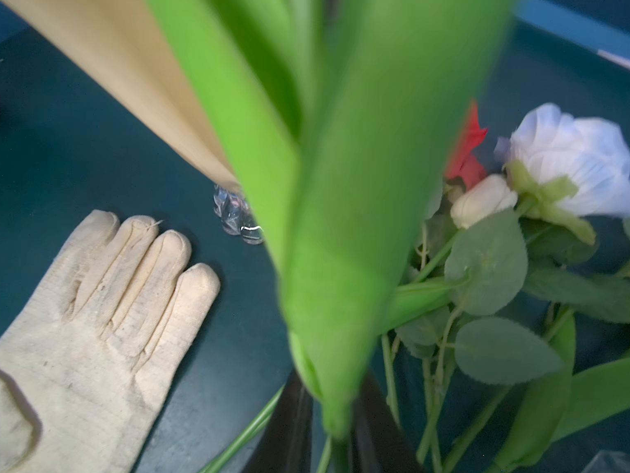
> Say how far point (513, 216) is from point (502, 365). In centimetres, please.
approx. 8.0 cm
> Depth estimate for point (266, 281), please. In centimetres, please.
approx. 21.5 cm
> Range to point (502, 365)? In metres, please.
approx. 0.156 m
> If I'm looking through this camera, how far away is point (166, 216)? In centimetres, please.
approx. 24.4 cm
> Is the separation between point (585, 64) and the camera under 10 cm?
no
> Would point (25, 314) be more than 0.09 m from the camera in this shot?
yes
